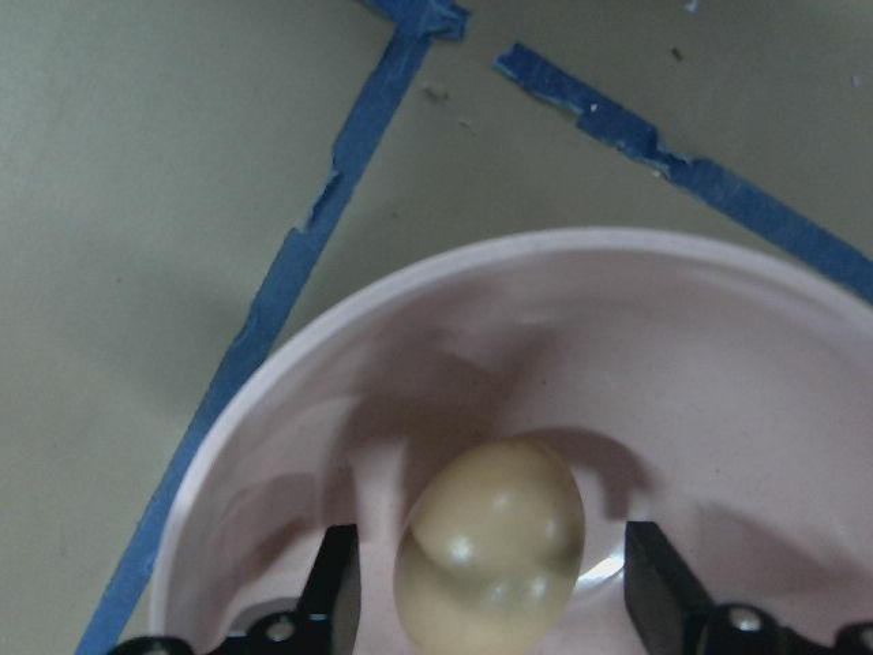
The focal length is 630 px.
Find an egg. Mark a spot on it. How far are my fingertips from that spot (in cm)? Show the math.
Where the fingertips would meet: pixel (489, 556), depth ≈ 16.0 cm
Egg: pixel (489, 553), depth ≈ 14.2 cm
Ahead = object depth - fingertip depth = 14.2 - 16.0 = -1.8 cm
Right of the fingertips ≈ -0.2 cm
Down from the fingertips ≈ -0.7 cm
Total distance = √(ahead² + right² + down²) = √((-1.8)² + (-0.2)² + (-0.7)²) = 1.9 cm
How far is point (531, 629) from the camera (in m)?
0.143
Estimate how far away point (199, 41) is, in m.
0.158
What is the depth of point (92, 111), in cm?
16.1
